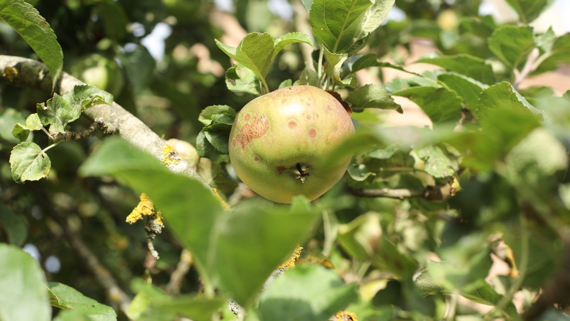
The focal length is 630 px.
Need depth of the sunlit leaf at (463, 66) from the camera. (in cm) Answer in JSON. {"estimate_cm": 45.8}
